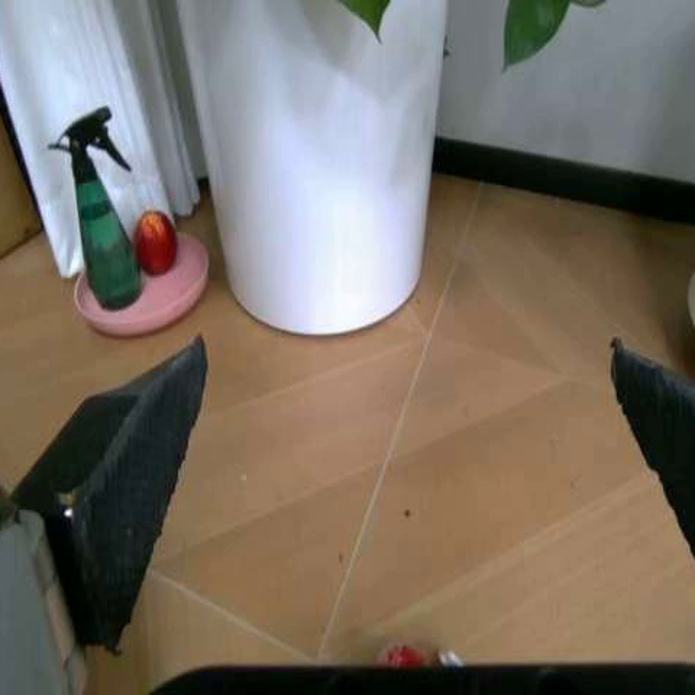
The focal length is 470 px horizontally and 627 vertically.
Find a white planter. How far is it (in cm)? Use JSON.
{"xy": [319, 112], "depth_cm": 55.4}
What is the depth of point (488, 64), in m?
0.94
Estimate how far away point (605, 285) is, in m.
0.79
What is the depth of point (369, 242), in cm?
65.9
